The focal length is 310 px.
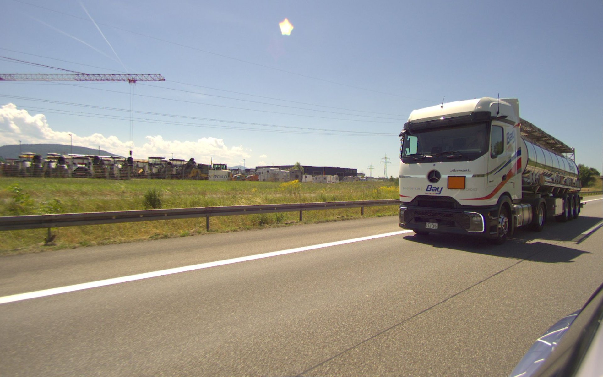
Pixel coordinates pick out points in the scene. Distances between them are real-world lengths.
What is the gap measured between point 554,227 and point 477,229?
19.7ft

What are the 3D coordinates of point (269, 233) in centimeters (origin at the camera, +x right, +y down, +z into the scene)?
(-82, 139, 922)

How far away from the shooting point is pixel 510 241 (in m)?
8.03

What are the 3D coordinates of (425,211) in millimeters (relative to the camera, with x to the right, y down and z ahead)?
(3573, 725, 8687)

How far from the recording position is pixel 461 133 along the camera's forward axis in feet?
32.3

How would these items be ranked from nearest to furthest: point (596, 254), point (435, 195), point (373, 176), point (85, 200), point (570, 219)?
1. point (596, 254)
2. point (435, 195)
3. point (85, 200)
4. point (570, 219)
5. point (373, 176)

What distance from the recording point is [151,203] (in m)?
12.5

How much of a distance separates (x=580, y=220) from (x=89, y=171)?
184 feet

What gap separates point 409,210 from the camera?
30.3ft

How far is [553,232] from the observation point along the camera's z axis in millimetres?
9872

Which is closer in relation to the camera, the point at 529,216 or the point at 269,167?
the point at 529,216

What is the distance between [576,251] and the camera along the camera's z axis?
7.06 metres

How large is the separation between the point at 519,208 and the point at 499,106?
3300 millimetres

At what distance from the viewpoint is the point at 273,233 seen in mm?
9502

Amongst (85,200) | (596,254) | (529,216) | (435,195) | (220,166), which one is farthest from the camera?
(220,166)

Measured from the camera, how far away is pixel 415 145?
924 centimetres

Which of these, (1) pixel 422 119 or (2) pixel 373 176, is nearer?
(1) pixel 422 119

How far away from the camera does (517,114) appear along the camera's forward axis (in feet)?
27.9

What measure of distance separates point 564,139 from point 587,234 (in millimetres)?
6775

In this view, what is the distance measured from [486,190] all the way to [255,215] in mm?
8611

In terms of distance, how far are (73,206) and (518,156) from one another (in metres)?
14.1

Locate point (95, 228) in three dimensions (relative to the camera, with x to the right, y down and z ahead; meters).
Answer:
(-6.64, 1.39, 10.24)

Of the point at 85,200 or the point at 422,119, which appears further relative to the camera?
the point at 85,200
